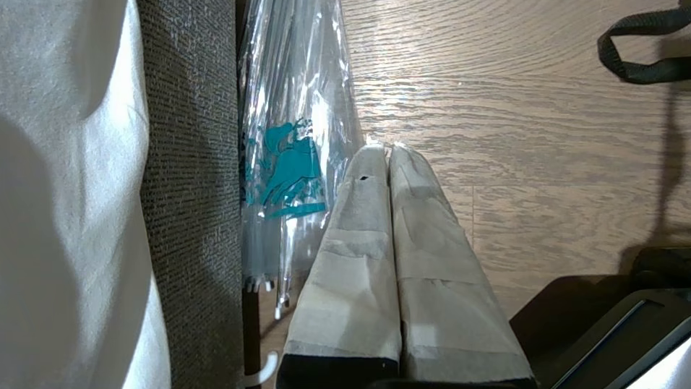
1. Check whether the surface at (204, 19) lies at a greater depth than the surface at (34, 210). Return a boolean.
true
2. The surface at (26, 57) or the surface at (184, 343), farther from camera?
the surface at (184, 343)
3. Please determine whether the surface at (225, 83) is closer to the camera than the surface at (296, 47). Return a boolean.
true
